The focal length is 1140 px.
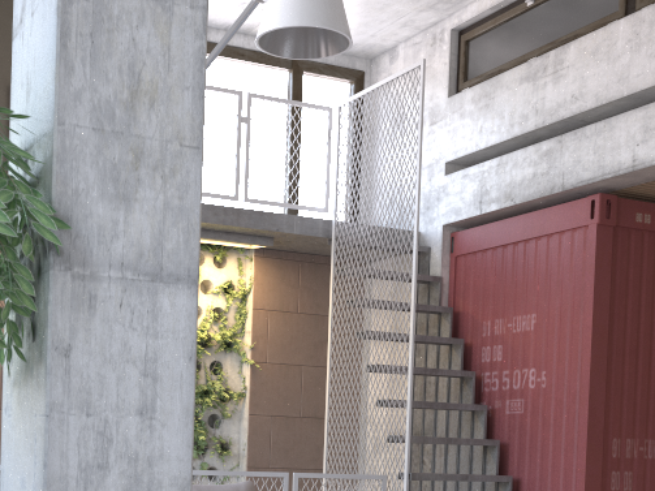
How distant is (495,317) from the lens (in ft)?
32.8

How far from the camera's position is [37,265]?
9.85ft

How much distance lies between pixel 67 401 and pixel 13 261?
372 mm

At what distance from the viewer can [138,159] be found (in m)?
3.04

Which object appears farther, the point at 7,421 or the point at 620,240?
the point at 620,240

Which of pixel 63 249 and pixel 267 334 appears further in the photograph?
pixel 267 334

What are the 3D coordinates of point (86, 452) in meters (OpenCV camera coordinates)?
(-0.61, 0.52, 2.85)

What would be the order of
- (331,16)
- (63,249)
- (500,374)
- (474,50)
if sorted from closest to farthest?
1. (63,249)
2. (331,16)
3. (500,374)
4. (474,50)

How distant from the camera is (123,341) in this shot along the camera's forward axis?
2943 mm

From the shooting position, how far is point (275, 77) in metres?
11.6

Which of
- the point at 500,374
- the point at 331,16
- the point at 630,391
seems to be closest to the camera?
the point at 331,16

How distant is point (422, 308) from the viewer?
10.2 metres

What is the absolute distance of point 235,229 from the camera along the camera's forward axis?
33.5 feet

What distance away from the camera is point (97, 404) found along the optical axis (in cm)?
288

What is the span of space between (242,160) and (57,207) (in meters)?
8.46

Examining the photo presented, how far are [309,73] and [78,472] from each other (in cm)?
927

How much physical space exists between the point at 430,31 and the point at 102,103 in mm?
8549

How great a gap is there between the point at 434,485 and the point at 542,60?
3.66 m

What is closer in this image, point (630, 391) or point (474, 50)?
point (630, 391)

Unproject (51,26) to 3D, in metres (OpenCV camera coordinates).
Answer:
(-0.71, -0.55, 3.04)

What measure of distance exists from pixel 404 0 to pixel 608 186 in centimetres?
272

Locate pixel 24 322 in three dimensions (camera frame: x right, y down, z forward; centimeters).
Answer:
(-82, 20, 308)

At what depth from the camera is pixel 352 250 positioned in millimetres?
11106
